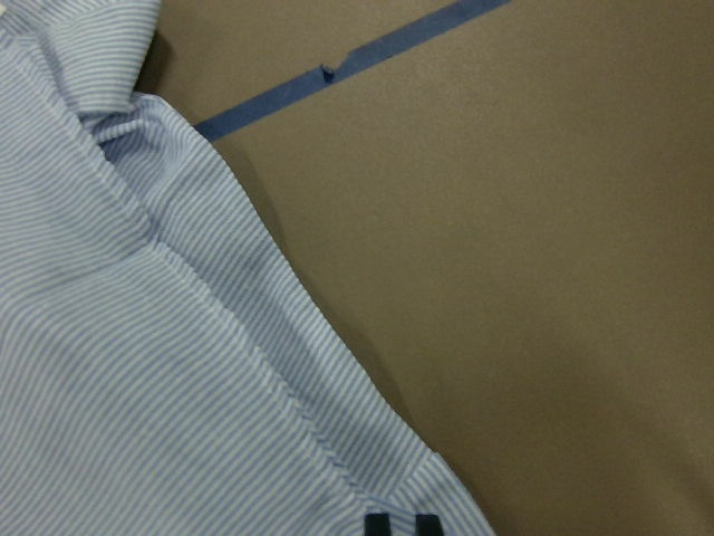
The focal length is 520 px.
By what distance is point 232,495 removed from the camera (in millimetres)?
153

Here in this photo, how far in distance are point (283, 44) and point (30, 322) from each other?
0.14 meters

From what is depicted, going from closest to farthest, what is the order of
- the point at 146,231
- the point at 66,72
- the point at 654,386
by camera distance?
the point at 654,386
the point at 146,231
the point at 66,72

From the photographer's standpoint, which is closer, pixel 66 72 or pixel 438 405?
pixel 438 405

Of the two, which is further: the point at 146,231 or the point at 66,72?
the point at 66,72

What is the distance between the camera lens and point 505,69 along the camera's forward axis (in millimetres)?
191

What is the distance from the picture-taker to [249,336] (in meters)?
0.17

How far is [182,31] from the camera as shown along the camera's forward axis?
0.700ft

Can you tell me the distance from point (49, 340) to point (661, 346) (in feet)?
0.64

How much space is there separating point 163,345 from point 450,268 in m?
0.10

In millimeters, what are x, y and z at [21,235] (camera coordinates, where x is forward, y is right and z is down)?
(181, -119, -11)

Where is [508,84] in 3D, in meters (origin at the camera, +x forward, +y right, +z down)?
(0.190, 0.055, -0.067)

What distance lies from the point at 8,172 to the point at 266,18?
4.54 inches

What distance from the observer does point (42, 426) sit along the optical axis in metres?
0.17

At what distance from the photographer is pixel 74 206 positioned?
0.597ft

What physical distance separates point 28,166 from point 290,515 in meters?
0.15

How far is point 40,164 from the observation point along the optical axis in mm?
188

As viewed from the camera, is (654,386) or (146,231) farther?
(146,231)

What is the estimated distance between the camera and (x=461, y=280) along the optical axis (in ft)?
0.58

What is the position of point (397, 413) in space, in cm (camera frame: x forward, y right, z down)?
(17.1, 1.3, 4.9)

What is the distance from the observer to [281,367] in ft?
0.58

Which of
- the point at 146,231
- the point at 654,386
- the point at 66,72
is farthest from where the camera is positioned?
the point at 66,72
